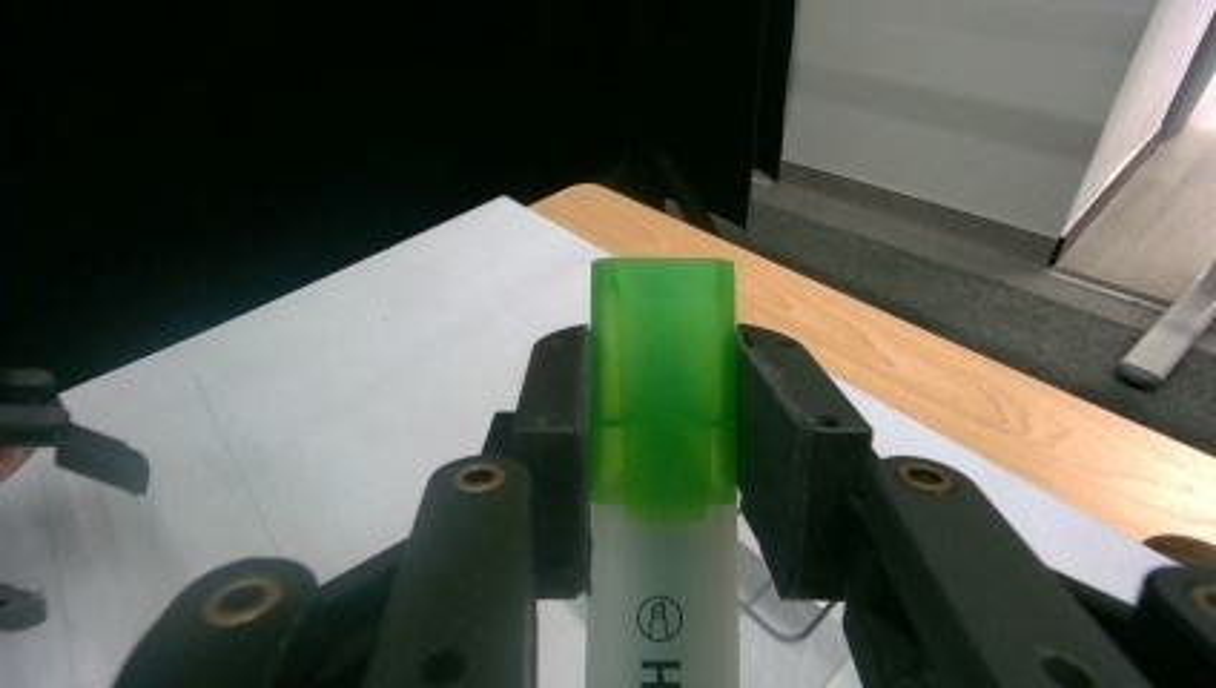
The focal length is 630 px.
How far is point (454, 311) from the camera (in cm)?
46.5
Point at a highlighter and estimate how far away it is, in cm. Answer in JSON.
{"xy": [663, 589], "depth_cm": 8.0}
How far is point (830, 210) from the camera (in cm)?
181.9
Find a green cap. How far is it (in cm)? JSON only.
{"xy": [661, 296], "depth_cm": 8.6}
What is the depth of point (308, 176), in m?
0.96
